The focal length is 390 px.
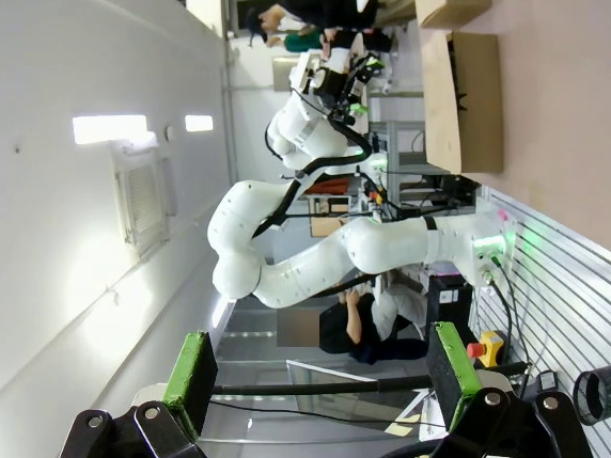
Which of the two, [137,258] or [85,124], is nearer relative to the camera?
[85,124]

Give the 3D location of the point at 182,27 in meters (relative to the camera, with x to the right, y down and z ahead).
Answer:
(-1.307, -2.171, 3.657)

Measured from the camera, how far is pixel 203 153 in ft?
14.24

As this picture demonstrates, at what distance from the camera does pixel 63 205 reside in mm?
1893

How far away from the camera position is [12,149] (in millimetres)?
1467

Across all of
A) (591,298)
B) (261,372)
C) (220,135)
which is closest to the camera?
(591,298)

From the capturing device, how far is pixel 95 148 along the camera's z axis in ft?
7.33

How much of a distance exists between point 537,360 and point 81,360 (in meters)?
2.21

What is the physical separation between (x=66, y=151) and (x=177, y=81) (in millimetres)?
1978

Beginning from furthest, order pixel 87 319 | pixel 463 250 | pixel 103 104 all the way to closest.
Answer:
pixel 103 104 → pixel 87 319 → pixel 463 250

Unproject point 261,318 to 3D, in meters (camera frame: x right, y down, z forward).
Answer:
(-0.542, 1.099, 4.681)

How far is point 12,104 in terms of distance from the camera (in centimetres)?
144.2

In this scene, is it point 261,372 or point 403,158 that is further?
point 261,372

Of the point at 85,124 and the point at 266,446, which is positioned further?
the point at 266,446

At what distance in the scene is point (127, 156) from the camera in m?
2.65

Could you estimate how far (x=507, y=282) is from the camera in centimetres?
83.5

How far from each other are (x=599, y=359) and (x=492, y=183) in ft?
1.21

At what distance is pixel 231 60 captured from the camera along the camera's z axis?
17.491 ft

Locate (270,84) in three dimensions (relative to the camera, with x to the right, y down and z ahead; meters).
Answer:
(-0.498, -2.102, 5.418)

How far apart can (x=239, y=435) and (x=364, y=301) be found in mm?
2019

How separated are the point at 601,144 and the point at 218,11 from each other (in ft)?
18.48

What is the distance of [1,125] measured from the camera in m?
1.38

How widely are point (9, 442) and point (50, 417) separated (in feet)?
1.13
